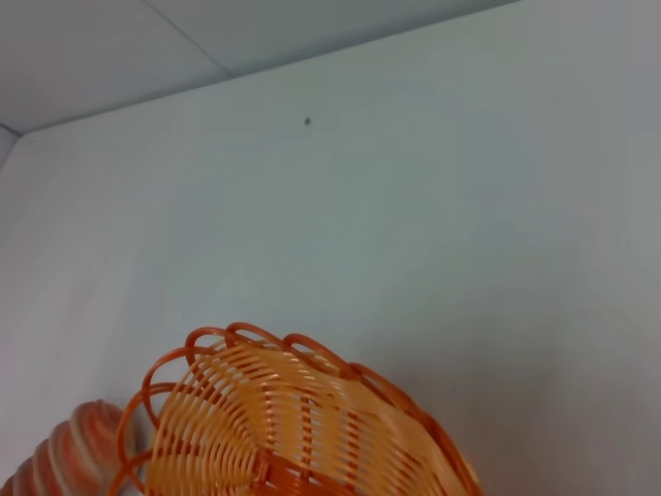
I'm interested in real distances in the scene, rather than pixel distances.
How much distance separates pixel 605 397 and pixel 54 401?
17.66 inches

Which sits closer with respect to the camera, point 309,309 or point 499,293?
point 499,293

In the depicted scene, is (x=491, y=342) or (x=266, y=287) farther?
(x=266, y=287)

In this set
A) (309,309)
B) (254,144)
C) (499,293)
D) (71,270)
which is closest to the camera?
(499,293)

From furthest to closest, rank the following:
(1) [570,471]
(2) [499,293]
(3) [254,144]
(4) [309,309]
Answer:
1. (3) [254,144]
2. (4) [309,309]
3. (2) [499,293]
4. (1) [570,471]

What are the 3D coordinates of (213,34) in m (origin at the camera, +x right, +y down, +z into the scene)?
(-0.101, -0.175, 0.514)

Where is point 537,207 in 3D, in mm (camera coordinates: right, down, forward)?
(103, -22, 323)

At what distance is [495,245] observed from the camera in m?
0.329

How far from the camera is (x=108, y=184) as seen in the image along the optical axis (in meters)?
0.645

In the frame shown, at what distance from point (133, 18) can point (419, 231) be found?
32.2cm

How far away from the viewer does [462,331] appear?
1.050 feet

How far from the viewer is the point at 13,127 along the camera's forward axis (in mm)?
828

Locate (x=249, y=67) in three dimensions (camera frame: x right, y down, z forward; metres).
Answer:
(-0.077, -0.159, 0.547)

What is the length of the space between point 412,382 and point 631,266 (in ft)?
0.391

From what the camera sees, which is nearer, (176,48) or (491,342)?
(491,342)

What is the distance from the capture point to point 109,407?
42.8cm

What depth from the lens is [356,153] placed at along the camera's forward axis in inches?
16.81

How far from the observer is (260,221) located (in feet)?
1.520

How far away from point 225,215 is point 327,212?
110 mm

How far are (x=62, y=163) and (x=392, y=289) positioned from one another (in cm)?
53.9

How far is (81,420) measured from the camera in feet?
1.360

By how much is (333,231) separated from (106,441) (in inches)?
7.78

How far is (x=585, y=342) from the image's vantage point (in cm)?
28.0
